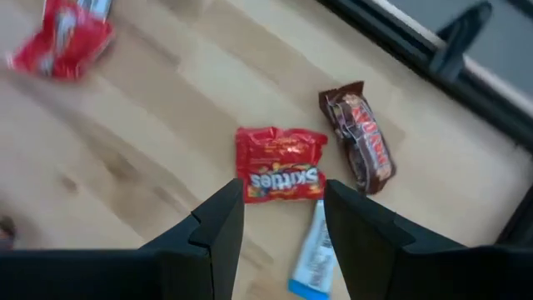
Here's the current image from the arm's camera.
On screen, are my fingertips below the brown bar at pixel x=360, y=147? yep
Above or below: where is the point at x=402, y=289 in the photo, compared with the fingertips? below
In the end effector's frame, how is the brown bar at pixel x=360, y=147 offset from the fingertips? 68 mm right, 23 mm down, 116 mm forward
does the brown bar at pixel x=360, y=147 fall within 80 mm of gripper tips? nope
